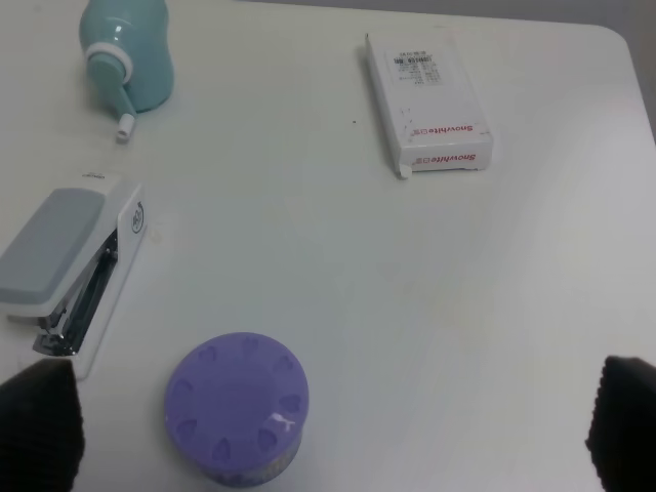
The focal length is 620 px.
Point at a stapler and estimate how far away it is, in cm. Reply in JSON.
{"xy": [67, 267], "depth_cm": 35.6}
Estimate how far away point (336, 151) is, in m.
0.512
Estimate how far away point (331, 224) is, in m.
0.466
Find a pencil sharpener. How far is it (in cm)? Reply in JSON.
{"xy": [129, 52], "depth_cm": 47.8}
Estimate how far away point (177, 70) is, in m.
0.572
